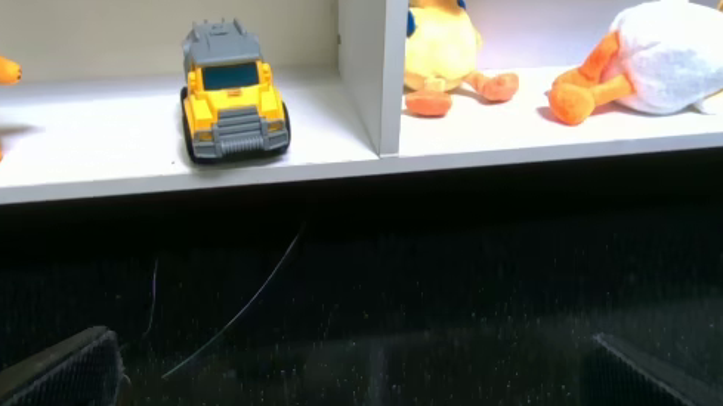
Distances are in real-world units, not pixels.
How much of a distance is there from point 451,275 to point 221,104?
198 mm

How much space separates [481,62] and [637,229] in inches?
7.45

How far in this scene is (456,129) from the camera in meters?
0.331

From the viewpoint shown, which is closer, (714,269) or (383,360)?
(383,360)

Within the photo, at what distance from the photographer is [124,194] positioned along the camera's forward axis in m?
0.277

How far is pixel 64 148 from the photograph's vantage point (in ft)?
0.989

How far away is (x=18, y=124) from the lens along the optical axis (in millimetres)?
334

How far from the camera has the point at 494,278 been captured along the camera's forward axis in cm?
34.7

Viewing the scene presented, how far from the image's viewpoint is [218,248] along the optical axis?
0.369 m

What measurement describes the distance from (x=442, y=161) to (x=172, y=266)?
0.212m

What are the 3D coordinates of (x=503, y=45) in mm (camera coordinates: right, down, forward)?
(124, -140, 439)

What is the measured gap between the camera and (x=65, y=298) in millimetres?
316

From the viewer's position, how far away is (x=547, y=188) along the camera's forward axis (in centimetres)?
45.3

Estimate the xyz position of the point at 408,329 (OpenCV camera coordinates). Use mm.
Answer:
(29, 80, 303)

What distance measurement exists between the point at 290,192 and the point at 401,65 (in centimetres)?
19.7

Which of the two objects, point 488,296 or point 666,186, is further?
point 666,186

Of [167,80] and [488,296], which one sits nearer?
[488,296]

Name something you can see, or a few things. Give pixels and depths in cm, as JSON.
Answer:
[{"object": "yellow truck", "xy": [234, 93], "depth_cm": 26.9}, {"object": "plush duck", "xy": [445, 31], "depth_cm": 35.8}]
